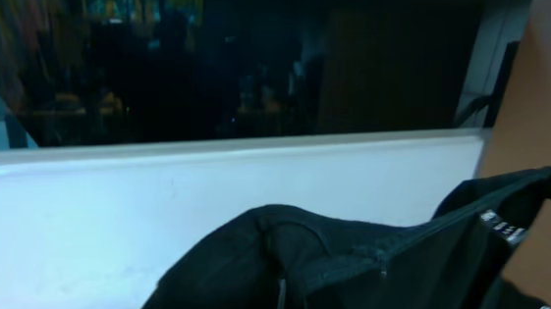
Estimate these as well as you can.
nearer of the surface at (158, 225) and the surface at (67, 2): the surface at (67, 2)
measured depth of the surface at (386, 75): 80.2 centimetres
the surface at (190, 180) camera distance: 59.1 centimetres
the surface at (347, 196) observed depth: 77.8 centimetres
